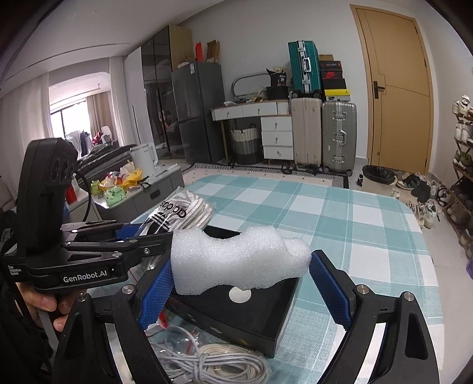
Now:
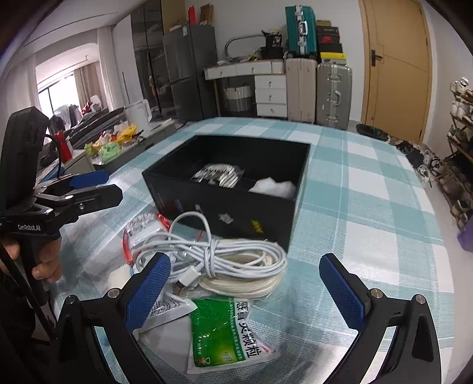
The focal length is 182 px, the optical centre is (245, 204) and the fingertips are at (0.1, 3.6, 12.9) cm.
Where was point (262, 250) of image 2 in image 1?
[246, 363]
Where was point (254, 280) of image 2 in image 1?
out of view
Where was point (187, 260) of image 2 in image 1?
[180, 370]
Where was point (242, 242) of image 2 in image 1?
[229, 355]
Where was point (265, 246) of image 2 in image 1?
[249, 359]
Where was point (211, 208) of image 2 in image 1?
[202, 321]
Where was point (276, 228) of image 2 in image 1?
[261, 345]
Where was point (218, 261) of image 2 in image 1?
[205, 374]
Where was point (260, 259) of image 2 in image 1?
[244, 372]
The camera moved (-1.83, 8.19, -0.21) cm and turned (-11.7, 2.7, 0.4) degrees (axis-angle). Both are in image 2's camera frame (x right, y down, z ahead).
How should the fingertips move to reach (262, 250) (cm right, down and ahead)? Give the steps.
In image 1: (246, 363)
Lens distortion: too large to triangulate
Depth by eye ≈ 15.0 cm
Right of the camera = (x − centre x) × depth ÷ focal length = (262 − 245) × 15.0 ÷ 182 = 1.4 cm
Down from the camera = (y − centre y) × depth ÷ focal length = (250 − 204) × 15.0 ÷ 182 = 3.8 cm
From the fingertips = (right, down, depth) − fingertips = (1.4, 3.8, 15.0) − (0.1, 3.6, 12.9) = (1.3, 0.2, 2.1) cm
Between the fingers? no
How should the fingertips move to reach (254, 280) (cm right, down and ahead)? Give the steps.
In image 1: out of view, so can't triangulate
Depth by eye ≈ 13.3 cm
Right of the camera ≈ 0.7 cm
Down from the camera ≈ 5.9 cm
From the fingertips = (right, down, depth) − fingertips = (0.7, 5.9, 13.3) − (0.1, 3.6, 12.9) = (0.6, 2.3, 0.4) cm
Between the fingers? no
